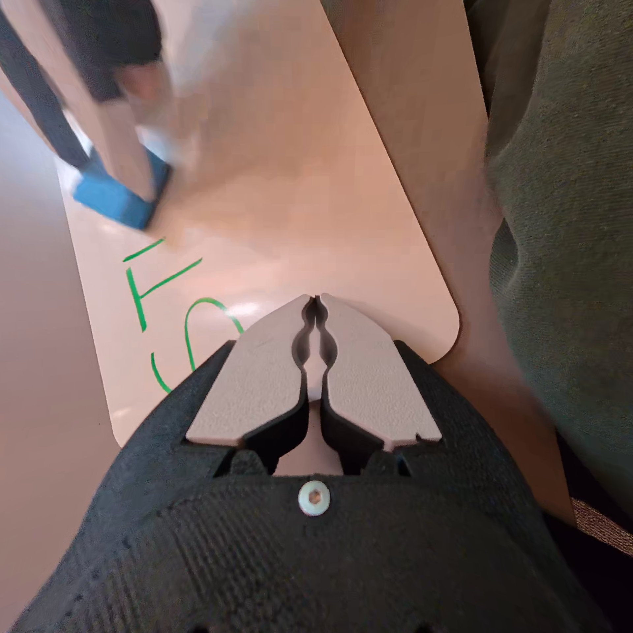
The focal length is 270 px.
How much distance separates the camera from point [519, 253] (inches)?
4.1
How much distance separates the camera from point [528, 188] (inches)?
3.9
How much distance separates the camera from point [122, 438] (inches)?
7.2
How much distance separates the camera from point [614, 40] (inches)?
2.9
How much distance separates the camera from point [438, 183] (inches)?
5.3
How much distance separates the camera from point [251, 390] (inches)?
3.0
